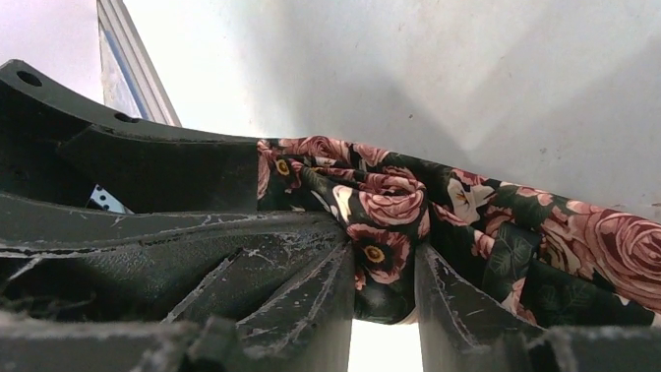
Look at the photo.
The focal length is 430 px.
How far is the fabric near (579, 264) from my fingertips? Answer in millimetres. 68 millimetres
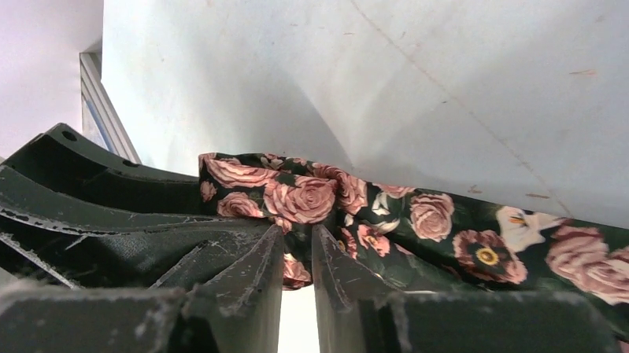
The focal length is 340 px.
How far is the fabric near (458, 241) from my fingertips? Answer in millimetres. 65 millimetres
